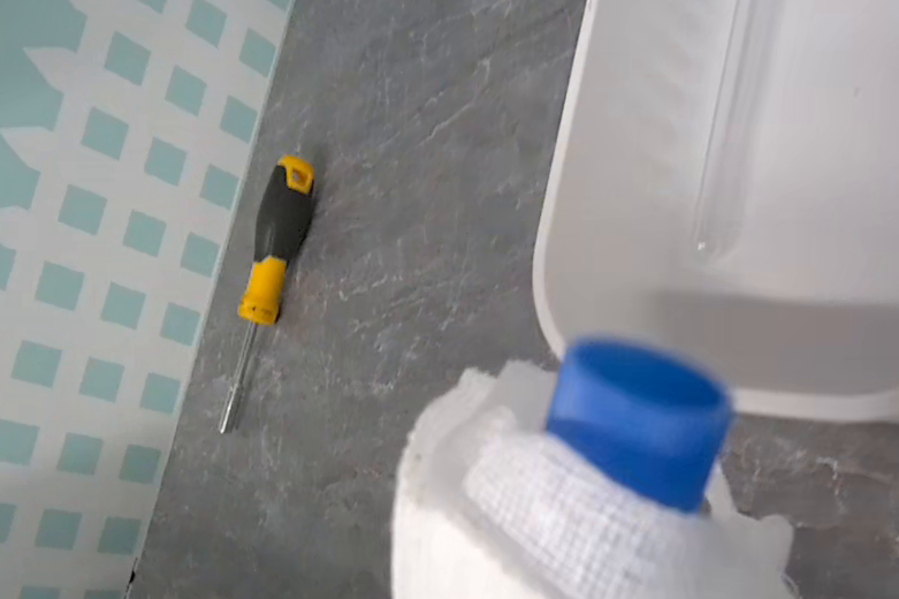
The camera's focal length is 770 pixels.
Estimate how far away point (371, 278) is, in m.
0.419
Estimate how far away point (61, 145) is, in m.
0.585
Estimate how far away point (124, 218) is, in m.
0.623
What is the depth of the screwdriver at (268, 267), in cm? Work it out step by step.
Real size ≈ 17.2 cm
Opposite edges: (219, 432), (301, 160)
Size in pixels = √((301 − 219)² + (432 − 160)²) = 284 px
Depth = focal length × real size / size in pixels = 770 × 17.2 / 284 = 46.6 cm
